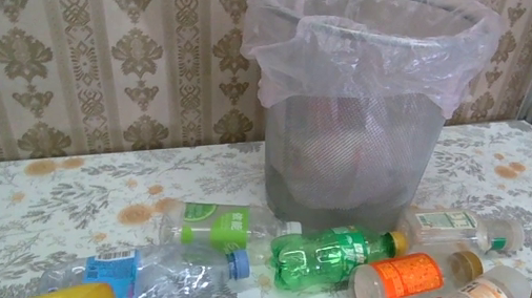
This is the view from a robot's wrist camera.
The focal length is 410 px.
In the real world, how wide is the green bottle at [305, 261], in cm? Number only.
5.6
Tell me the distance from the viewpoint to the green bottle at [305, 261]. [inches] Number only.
17.4
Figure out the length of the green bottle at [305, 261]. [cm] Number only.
15.9
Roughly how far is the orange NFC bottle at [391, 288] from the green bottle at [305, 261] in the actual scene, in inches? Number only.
3.7
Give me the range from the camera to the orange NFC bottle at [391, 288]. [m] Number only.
0.407
